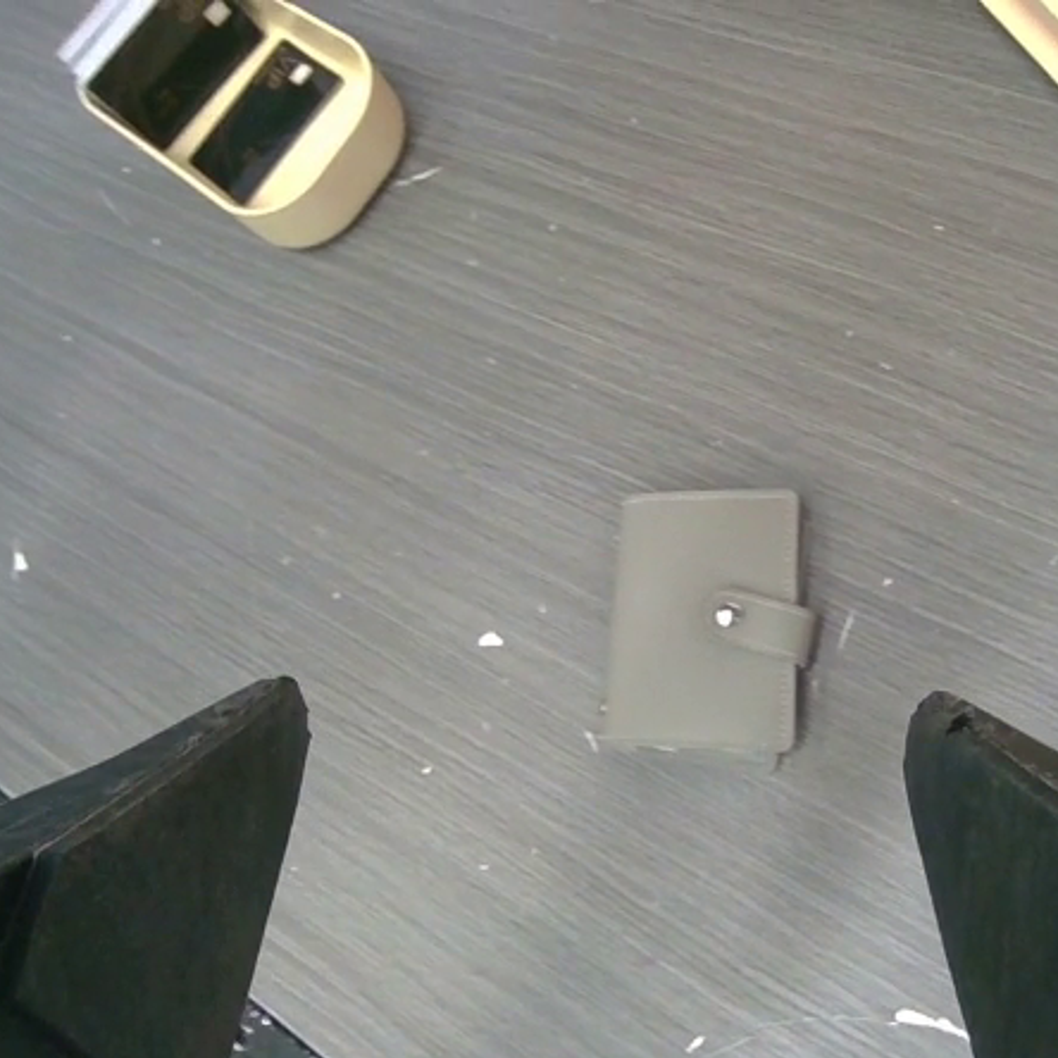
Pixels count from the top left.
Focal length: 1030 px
The real width of the card holder at pixel (713, 625) is roughly 3.2 inches.
